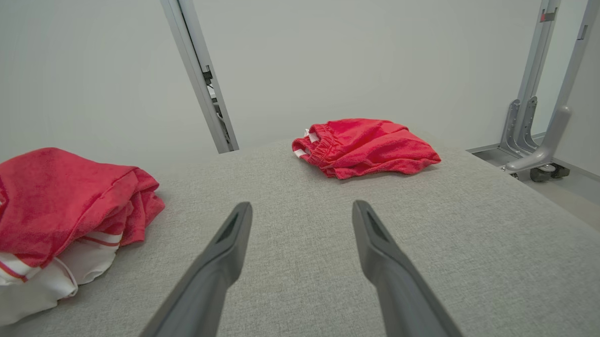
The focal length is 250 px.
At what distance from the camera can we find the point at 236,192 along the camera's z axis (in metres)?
0.335

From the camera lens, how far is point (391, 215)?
10.21 inches

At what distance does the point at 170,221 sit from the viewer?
300mm

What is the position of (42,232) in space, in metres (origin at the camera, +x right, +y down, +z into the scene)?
(-0.201, 0.050, 0.186)

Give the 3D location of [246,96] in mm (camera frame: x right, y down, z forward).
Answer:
(-155, -207, 727)

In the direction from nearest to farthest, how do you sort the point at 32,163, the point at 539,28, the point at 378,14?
the point at 32,163 < the point at 378,14 < the point at 539,28

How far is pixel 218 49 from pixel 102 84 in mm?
313

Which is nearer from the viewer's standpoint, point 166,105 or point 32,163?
point 32,163

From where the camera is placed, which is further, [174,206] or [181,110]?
[181,110]

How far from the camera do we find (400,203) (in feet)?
0.898

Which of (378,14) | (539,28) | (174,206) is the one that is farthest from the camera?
(539,28)

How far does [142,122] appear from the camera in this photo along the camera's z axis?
0.698 meters

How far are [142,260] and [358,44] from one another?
28.23 inches

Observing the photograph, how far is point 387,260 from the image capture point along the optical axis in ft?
0.258

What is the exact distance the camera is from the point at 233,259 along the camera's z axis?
0.268 feet

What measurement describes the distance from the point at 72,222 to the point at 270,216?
17.5 cm

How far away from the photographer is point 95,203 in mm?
223

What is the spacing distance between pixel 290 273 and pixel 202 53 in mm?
640

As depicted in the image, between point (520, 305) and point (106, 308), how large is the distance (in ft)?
1.063

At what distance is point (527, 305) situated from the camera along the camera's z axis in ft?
0.552

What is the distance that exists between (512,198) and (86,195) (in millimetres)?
424

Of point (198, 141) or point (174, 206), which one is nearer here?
point (174, 206)

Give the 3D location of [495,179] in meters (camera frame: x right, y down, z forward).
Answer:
(0.232, 0.013, 0.297)
